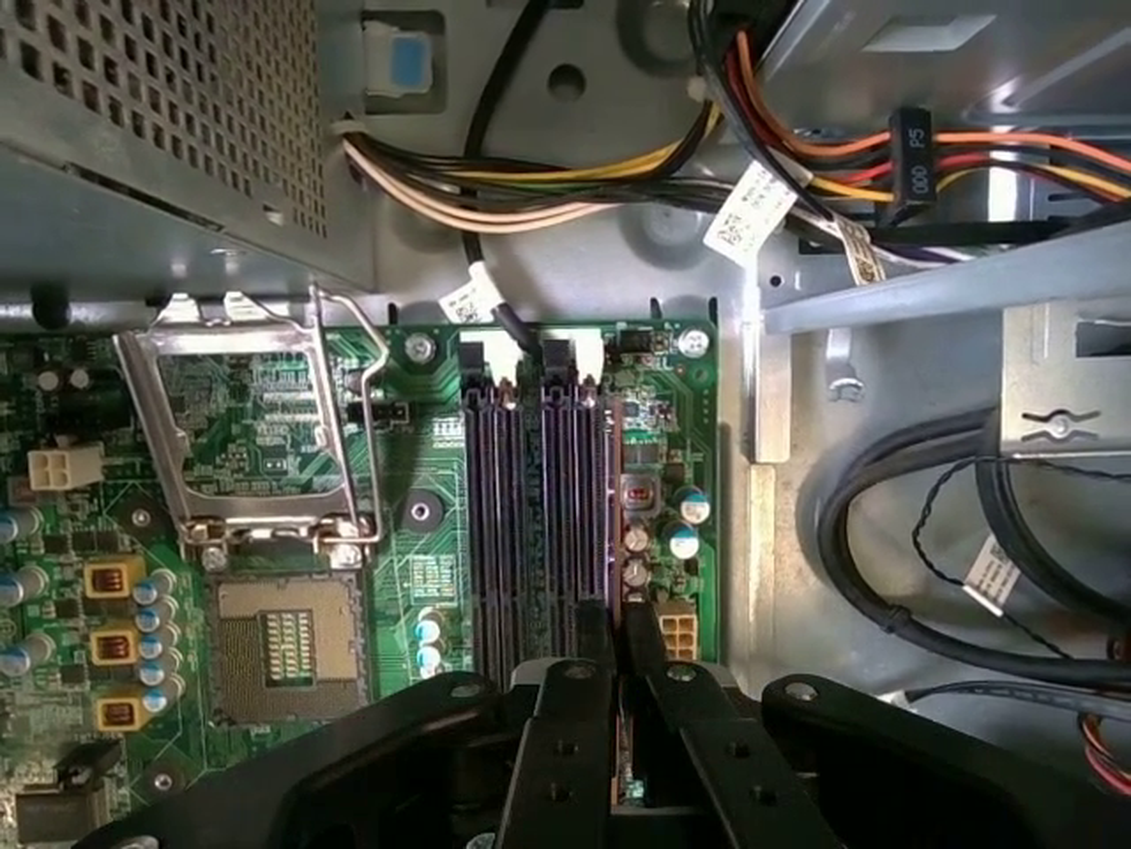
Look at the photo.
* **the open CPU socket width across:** 1.6 inches
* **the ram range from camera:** 7.1 inches
